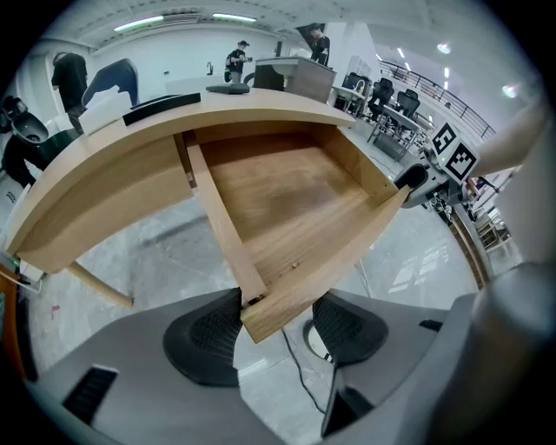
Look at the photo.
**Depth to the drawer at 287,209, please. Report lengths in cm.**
Maybe 20.0 cm.

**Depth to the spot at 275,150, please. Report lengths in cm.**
Maybe 26.2 cm.

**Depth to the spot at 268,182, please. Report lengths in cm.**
Maybe 21.5 cm.

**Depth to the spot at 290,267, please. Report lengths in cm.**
Maybe 15.7 cm.

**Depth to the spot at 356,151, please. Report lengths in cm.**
Maybe 25.7 cm.

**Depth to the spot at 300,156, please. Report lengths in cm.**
Maybe 27.3 cm.

